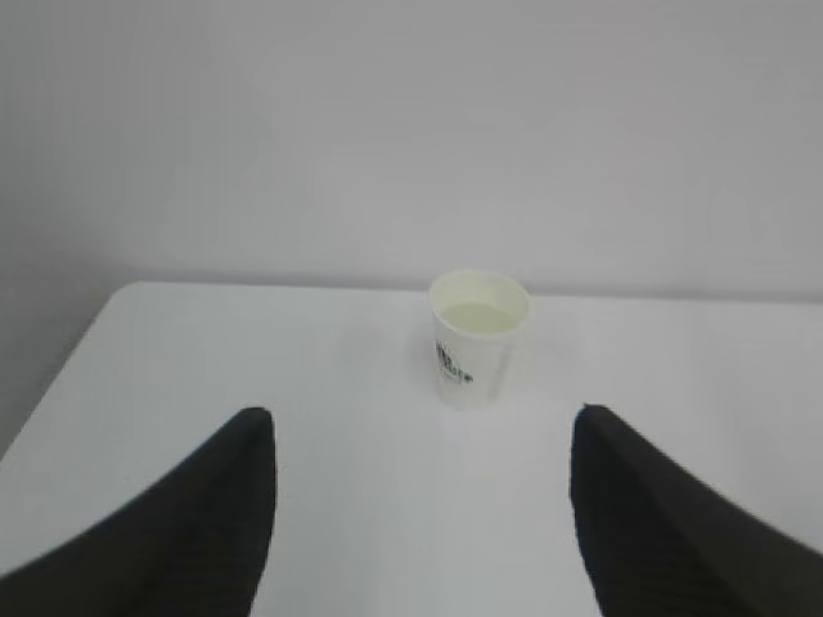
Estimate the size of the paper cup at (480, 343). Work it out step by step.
True size ≈ 11.8 cm
Edges: (480, 271), (480, 405)
Size in the image = 405 - 271 = 134 px
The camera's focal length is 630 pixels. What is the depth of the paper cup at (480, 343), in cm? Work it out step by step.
Depth = focal length × true size / size in the image = 630 × 11.8 / 134 = 55.5 cm
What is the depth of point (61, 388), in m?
0.591
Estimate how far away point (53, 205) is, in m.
0.683
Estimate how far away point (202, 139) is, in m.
0.617
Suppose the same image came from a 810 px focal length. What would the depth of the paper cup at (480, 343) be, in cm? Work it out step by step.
Depth = focal length × true size / size in the image = 810 × 11.8 / 134 = 71.3 cm
